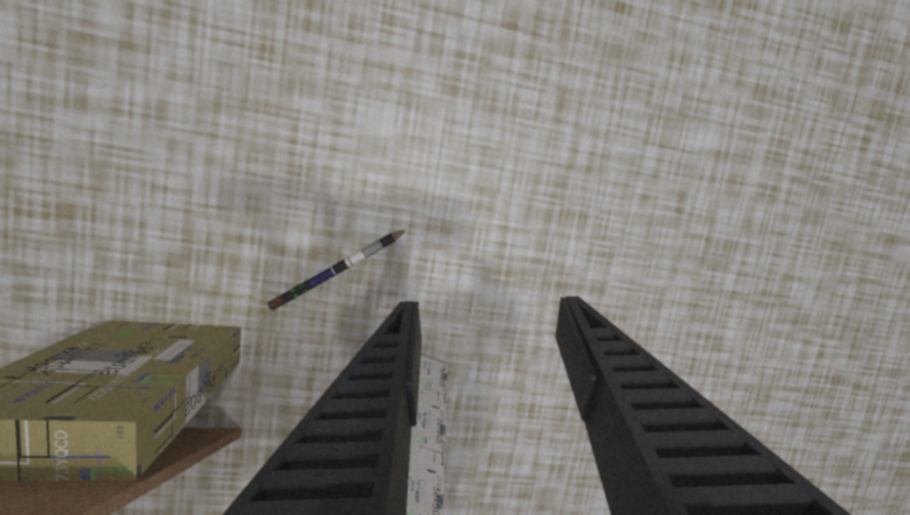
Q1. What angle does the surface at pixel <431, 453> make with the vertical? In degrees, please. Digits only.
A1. 20

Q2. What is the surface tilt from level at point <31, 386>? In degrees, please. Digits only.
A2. 90

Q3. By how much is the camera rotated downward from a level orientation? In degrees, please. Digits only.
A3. 78

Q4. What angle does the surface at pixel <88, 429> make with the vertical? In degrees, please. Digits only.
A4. 90

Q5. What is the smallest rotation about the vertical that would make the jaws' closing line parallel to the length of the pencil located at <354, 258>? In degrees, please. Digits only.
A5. 27

